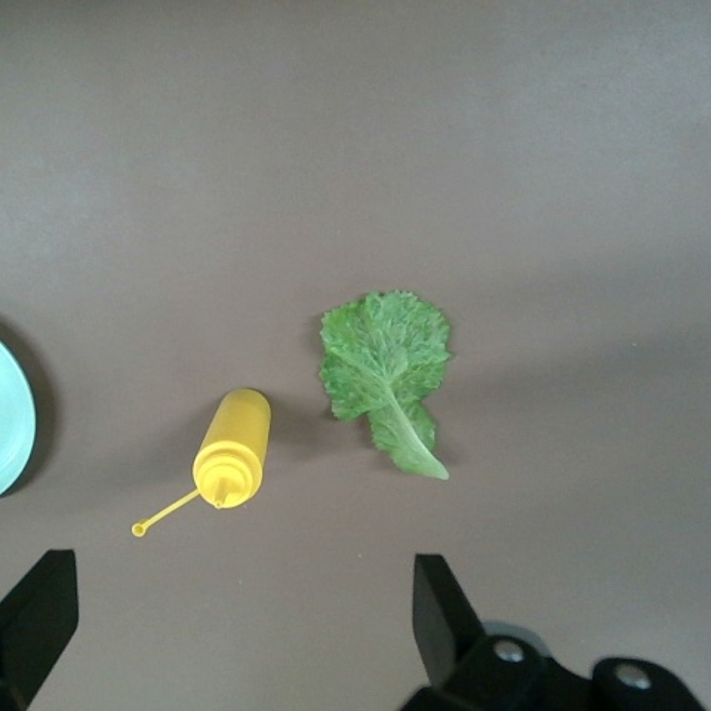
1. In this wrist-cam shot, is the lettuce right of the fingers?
Yes
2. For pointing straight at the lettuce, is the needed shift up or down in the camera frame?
Go up.
